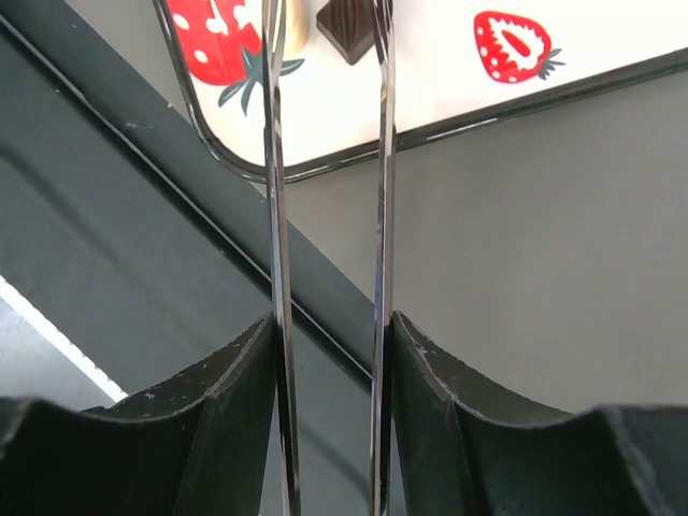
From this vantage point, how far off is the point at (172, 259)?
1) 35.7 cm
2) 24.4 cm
2) 24.4 cm
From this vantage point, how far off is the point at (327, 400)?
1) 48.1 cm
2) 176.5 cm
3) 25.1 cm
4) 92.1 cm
3) 25.1 cm
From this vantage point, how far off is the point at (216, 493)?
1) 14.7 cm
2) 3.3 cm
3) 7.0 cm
3) 7.0 cm
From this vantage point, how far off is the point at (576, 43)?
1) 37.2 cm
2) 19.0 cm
2) 19.0 cm
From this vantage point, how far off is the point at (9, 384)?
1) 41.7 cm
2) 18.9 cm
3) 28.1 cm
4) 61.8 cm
3) 28.1 cm
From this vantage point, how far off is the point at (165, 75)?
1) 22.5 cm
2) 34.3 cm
1) 22.5 cm
